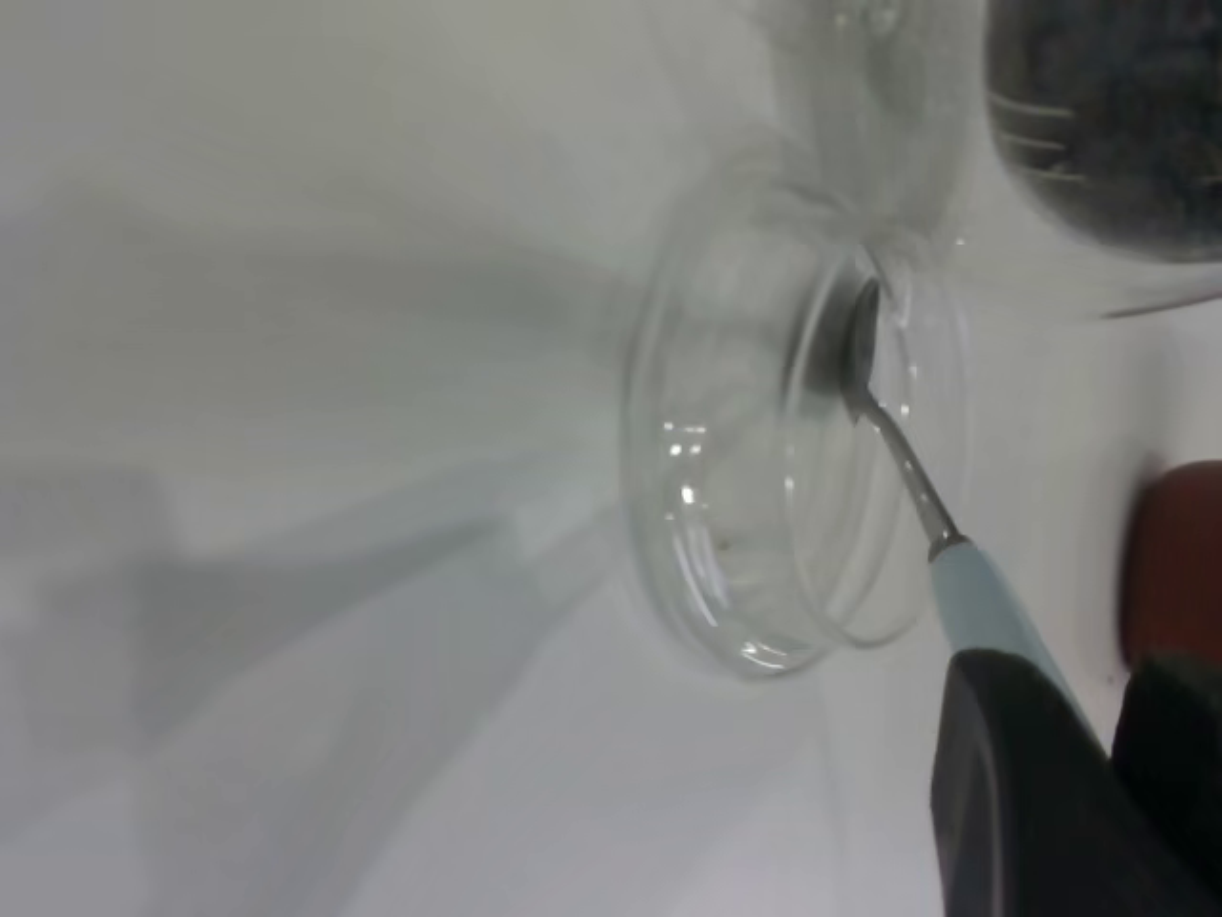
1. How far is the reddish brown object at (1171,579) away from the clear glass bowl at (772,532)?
Approximately 257mm
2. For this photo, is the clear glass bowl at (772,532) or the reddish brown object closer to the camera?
The clear glass bowl
